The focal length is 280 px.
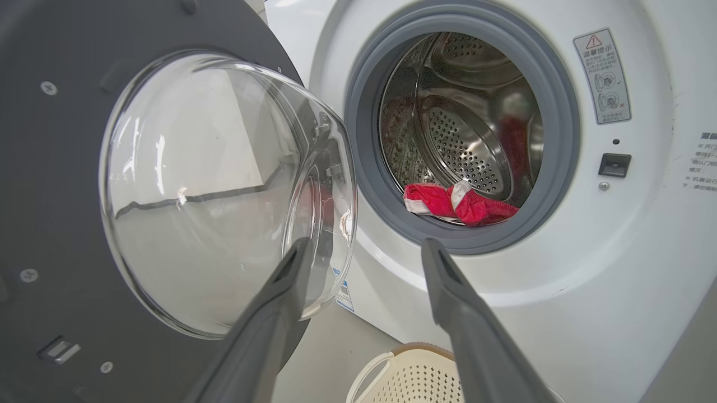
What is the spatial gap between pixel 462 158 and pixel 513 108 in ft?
0.54

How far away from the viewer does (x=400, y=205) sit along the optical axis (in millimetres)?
514

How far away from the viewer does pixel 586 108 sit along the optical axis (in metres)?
0.25

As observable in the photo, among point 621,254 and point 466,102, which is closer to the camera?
point 621,254

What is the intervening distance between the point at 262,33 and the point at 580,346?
55.3 centimetres

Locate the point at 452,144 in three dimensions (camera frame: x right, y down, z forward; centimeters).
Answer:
(24.8, -14.4, 69.1)

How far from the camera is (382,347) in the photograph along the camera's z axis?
623 mm

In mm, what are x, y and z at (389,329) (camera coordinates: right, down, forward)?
(75, 286, 603)

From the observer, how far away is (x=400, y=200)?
0.52 metres

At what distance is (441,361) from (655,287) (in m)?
0.30

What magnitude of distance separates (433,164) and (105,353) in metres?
0.69

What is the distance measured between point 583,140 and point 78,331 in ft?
1.39

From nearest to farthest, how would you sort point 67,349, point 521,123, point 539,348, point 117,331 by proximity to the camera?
point 67,349 < point 117,331 < point 539,348 < point 521,123

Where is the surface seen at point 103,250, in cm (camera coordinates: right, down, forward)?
(-15.7, 3.1, 16.7)

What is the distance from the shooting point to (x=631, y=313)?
271 millimetres

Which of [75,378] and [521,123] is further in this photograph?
[521,123]

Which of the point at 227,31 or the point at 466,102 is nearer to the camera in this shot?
the point at 227,31

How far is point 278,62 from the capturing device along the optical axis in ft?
1.20

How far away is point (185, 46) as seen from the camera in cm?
23.1

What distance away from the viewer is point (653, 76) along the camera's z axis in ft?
0.67

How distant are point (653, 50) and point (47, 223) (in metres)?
0.42

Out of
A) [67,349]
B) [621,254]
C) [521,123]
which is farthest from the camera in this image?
[521,123]

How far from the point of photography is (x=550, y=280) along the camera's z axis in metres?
0.33
